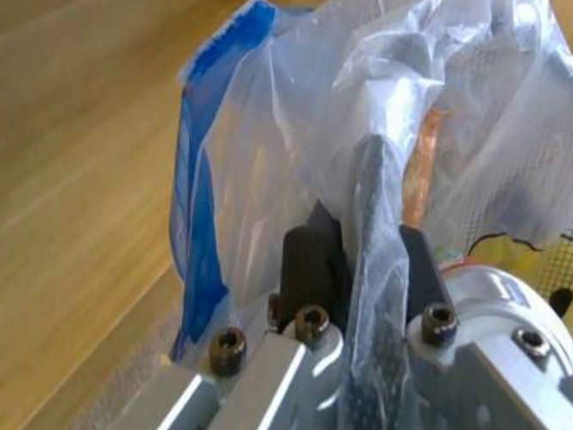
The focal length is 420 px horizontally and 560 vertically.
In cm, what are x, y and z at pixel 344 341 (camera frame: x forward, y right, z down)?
(10.4, 1.5, 2.4)

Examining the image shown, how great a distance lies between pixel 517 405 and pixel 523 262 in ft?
0.667

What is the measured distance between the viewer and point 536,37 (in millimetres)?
192

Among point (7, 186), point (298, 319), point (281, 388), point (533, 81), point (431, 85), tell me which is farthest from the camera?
point (7, 186)

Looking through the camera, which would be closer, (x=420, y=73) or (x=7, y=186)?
(x=420, y=73)

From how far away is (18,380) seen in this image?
1.155 ft

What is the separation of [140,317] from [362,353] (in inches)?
15.05

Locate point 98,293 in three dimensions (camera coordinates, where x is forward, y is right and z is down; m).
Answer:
(0.402, -0.176, 0.055)

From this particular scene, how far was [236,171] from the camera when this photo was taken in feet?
0.588

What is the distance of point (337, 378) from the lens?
0.319 ft

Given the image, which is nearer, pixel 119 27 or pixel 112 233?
pixel 112 233

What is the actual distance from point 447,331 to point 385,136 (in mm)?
51

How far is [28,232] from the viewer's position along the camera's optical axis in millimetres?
408

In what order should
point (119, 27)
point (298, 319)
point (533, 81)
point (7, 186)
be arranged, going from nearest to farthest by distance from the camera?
1. point (298, 319)
2. point (533, 81)
3. point (7, 186)
4. point (119, 27)

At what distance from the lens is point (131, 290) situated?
413mm

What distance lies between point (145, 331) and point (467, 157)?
0.379 metres

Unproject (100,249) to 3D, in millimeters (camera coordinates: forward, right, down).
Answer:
(421, -182, 25)

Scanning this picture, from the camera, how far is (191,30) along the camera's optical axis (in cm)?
60.7

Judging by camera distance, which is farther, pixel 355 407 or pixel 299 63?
pixel 299 63

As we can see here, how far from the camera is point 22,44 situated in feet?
1.650

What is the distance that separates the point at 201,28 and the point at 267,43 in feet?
1.557

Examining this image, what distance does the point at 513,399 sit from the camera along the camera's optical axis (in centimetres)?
7.1

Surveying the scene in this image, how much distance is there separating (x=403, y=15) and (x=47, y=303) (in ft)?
1.189
